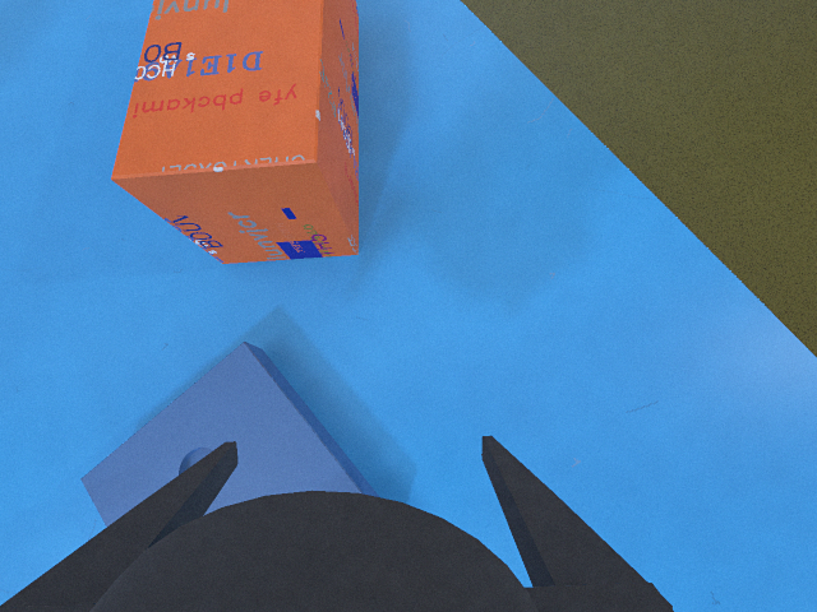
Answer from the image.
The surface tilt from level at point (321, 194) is 90 degrees.
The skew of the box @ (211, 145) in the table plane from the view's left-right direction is 88 degrees.
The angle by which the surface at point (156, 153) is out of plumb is 90 degrees.
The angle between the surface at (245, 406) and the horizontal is 0 degrees.
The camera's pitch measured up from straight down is 18 degrees.
